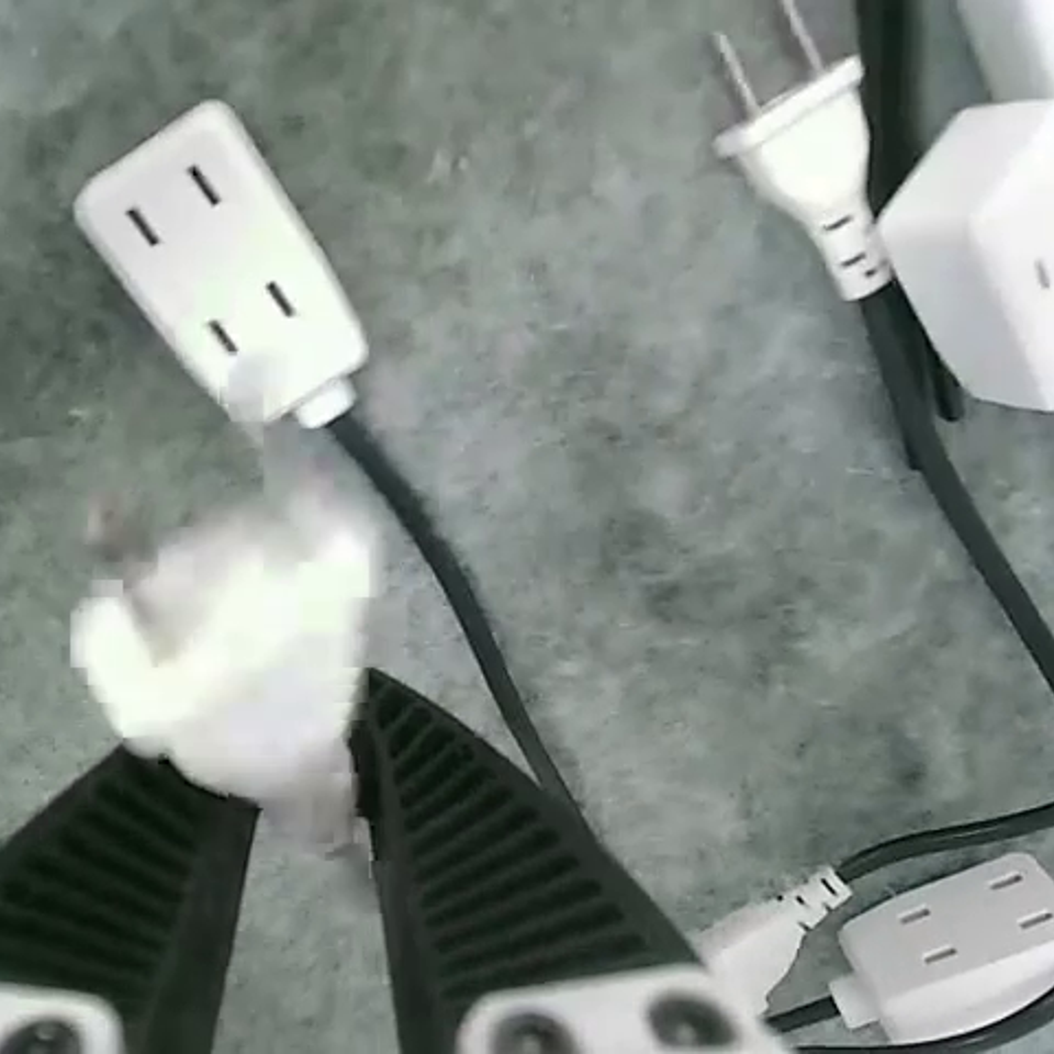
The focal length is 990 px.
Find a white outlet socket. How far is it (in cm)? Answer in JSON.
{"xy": [222, 262], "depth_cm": 16.0}
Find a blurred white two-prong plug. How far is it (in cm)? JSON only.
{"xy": [227, 629], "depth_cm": 10.5}
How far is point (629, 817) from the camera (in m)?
0.226
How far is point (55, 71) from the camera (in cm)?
16.9
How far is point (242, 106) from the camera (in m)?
0.172
